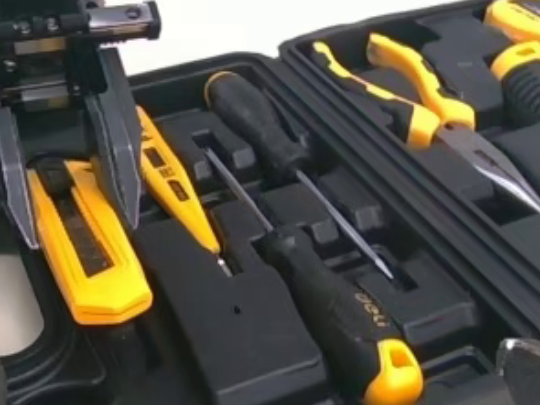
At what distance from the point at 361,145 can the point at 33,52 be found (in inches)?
5.47

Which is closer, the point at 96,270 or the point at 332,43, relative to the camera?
the point at 96,270

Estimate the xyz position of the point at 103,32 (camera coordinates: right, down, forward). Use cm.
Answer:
(-6.1, -6.1, 26.3)

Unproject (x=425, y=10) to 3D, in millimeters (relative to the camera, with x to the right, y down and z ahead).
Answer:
(85, -106, 422)

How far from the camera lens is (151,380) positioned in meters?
0.227

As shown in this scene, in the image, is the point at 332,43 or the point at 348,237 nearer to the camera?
the point at 348,237

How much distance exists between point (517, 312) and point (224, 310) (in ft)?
0.320

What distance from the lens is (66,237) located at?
0.231 meters

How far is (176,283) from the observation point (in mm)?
252

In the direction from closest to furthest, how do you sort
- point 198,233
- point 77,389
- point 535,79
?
point 77,389 → point 198,233 → point 535,79

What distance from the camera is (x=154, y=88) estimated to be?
1.169ft

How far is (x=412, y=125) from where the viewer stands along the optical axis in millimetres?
330

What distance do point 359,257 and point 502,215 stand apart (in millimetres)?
66

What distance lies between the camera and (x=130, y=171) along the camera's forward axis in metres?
0.249

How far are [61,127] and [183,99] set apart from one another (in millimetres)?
96

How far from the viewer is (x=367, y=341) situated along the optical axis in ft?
0.745

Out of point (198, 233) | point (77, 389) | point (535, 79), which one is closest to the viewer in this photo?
point (77, 389)

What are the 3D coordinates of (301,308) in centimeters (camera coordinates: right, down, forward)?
(1.0, 3.6, 24.8)

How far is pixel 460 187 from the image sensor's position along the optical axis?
0.298 m

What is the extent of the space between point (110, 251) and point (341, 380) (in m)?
0.084

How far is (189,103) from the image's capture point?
0.365 metres

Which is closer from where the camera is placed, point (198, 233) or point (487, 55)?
point (198, 233)

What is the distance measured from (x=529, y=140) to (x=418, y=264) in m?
0.096
